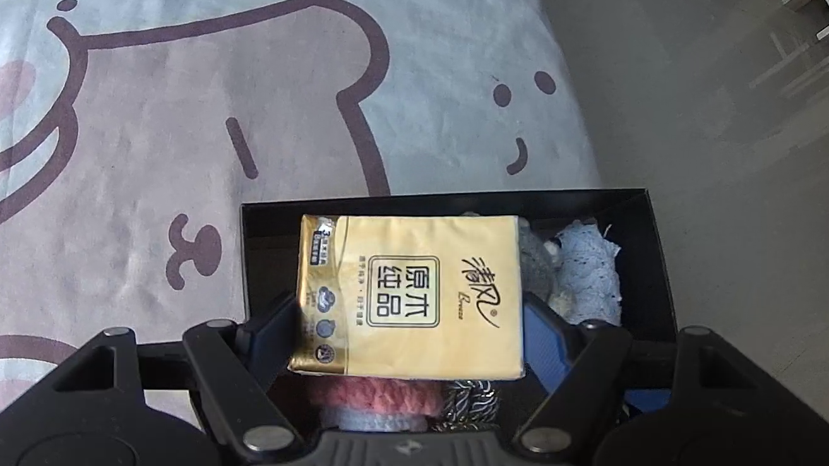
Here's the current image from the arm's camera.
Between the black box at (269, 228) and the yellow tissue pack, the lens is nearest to the yellow tissue pack.
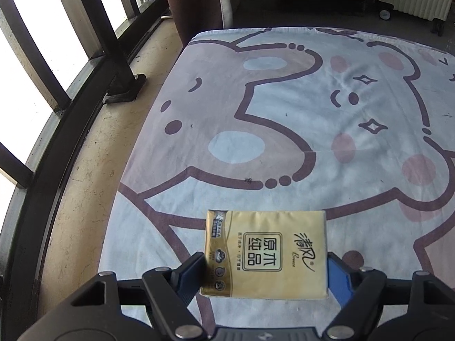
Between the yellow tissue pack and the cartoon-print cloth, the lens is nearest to the yellow tissue pack.
